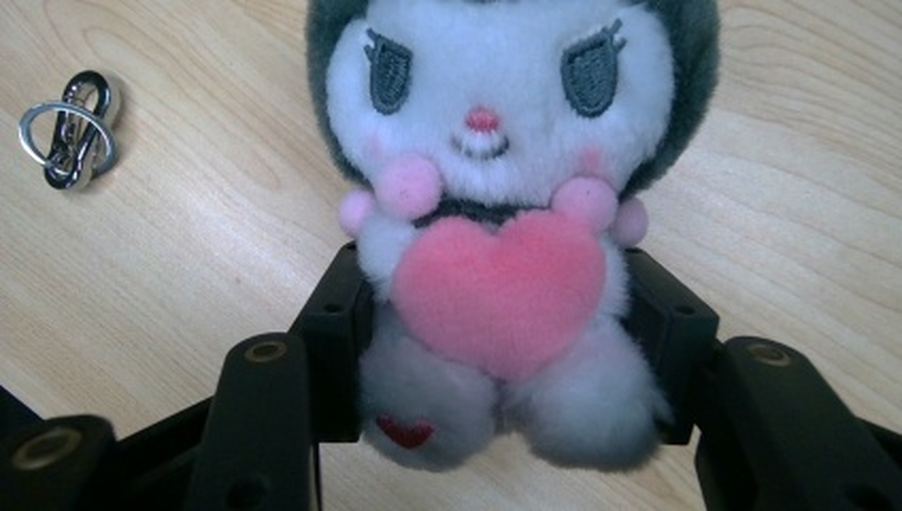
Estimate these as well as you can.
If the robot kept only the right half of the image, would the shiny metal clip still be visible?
no
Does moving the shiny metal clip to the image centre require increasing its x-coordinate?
yes
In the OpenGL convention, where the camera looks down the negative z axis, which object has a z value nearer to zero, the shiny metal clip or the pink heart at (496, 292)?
the pink heart
